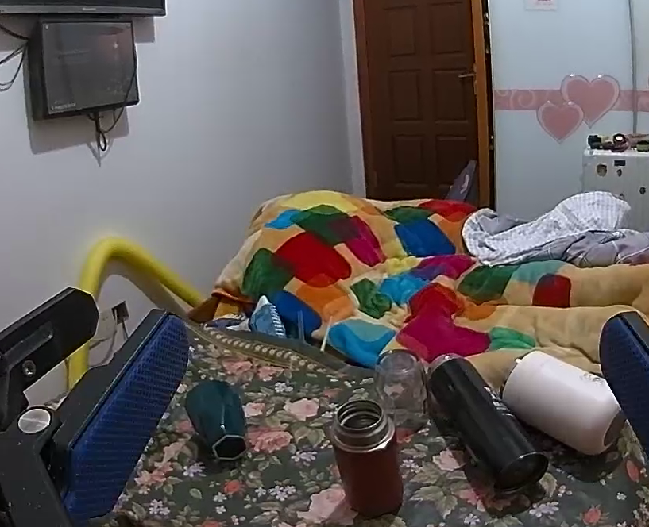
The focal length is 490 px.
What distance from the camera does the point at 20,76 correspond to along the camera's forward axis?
1.19 m

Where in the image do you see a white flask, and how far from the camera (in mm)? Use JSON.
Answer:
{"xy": [562, 409], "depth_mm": 463}

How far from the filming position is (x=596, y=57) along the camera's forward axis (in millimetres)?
1868

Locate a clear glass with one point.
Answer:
(400,379)

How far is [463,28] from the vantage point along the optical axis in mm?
2634

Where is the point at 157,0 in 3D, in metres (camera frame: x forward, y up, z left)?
(1.519, 0.912, 0.635)

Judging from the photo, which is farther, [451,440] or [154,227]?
[154,227]

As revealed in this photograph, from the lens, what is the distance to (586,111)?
198.6 cm

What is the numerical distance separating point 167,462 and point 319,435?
0.23m

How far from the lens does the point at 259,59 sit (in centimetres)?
226.7

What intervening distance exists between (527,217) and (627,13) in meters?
1.13

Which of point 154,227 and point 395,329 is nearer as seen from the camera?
point 395,329

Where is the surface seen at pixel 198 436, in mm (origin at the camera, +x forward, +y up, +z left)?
(614, -233, 171)

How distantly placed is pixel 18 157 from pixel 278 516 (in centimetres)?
127.5

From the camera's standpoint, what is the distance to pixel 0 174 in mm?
1194

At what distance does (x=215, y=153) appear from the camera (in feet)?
6.79

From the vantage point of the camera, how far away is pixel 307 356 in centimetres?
89.8

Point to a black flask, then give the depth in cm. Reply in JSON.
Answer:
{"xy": [485, 423], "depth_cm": 48.2}

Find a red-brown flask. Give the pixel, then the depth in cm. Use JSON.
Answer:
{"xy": [366, 457], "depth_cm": 41.9}

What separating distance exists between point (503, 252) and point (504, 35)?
143.4 cm

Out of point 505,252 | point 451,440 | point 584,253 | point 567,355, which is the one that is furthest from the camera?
point 505,252
